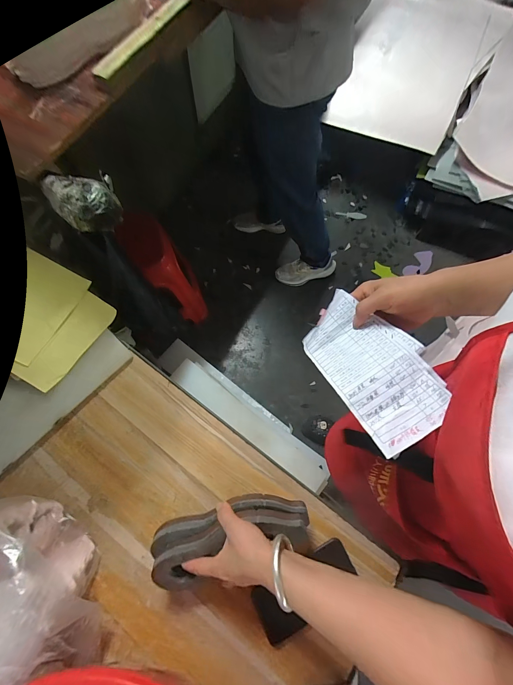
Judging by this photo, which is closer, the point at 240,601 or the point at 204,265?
the point at 240,601

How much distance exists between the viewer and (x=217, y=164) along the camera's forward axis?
3.707 feet

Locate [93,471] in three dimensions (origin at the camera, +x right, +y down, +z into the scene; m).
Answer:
(-0.282, 0.223, 0.479)

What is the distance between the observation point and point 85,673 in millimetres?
297

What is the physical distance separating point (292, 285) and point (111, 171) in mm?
900

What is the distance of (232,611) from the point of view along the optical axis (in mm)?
419

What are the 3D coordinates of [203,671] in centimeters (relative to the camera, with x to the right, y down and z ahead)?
(-7.7, 47.5, 40.0)

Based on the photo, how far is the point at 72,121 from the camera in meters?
0.44

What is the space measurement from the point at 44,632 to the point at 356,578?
366 millimetres

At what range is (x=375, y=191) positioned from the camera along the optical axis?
60.54 inches

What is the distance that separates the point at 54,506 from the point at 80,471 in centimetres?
5.7

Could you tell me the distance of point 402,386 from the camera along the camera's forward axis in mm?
300

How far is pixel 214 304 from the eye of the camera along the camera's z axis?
1.26 m

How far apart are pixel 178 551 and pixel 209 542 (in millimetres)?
44

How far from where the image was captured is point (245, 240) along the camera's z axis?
146.0 cm

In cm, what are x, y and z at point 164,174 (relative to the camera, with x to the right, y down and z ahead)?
(-38.9, -70.6, 116.2)

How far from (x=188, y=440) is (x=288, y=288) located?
39.39 inches

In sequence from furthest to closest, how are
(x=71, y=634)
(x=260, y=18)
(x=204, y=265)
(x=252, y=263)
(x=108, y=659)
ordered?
(x=252, y=263), (x=204, y=265), (x=260, y=18), (x=108, y=659), (x=71, y=634)

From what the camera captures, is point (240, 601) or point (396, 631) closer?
point (396, 631)

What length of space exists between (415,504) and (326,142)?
1.45 meters

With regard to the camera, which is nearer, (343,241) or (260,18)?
(260,18)

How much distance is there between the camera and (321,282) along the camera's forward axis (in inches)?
53.74

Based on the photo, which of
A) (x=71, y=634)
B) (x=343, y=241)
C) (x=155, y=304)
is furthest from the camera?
(x=343, y=241)
